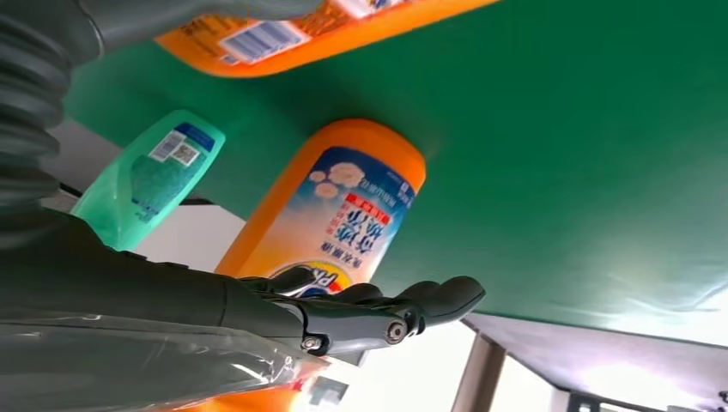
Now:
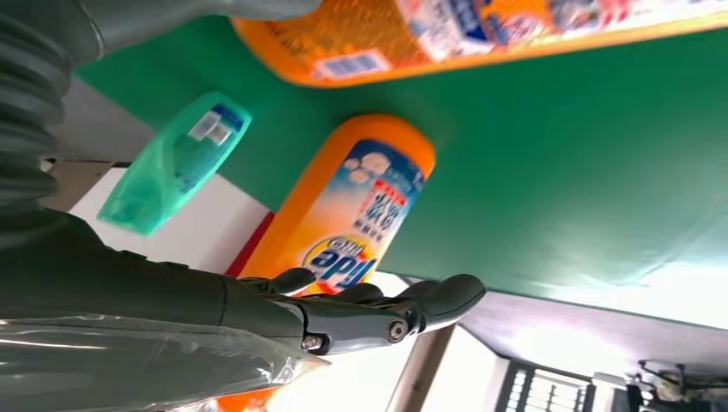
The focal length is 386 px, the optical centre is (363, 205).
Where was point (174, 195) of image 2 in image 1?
[133, 224]
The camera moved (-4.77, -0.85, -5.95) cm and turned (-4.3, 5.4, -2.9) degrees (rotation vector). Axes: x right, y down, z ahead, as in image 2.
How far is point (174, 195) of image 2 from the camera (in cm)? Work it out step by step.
In image 1: (133, 224)
Lens distortion: small
With the camera's turn undone = (133, 224) rotated by (4.3, -5.4, 2.9) degrees = (81, 182)
Shift in x = 81 - 174 = -93 px
Pixels from centre = 81 - 363 = -282 px
Depth = (focal length * move right - pixels from centre * move ahead) / shift = (386 * (-4.77) - (-282) * (-5.95)) / (-93) = (-1841.22 - 1677.9) / (-93) = -3519.12 / (-93) = 37.8 cm
